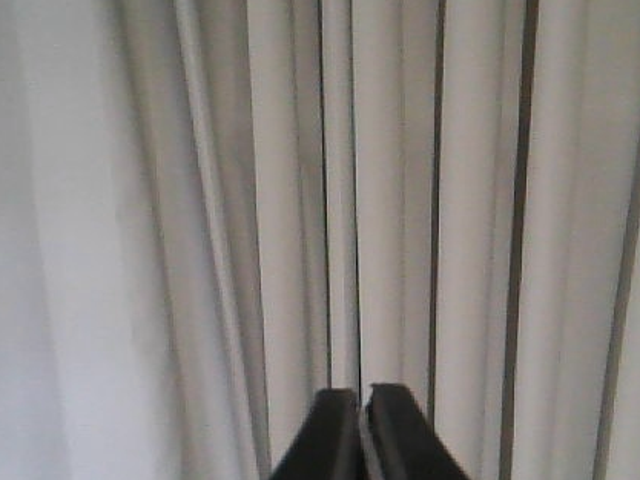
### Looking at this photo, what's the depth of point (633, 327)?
It's 981 millimetres away.

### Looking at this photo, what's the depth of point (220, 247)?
It's 1015 millimetres away.

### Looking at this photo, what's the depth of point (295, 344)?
It's 1071 millimetres away.

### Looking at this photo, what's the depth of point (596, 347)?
It's 1044 millimetres away.

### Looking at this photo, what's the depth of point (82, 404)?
It's 1015 millimetres away.

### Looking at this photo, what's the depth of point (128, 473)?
It's 1021 millimetres away.

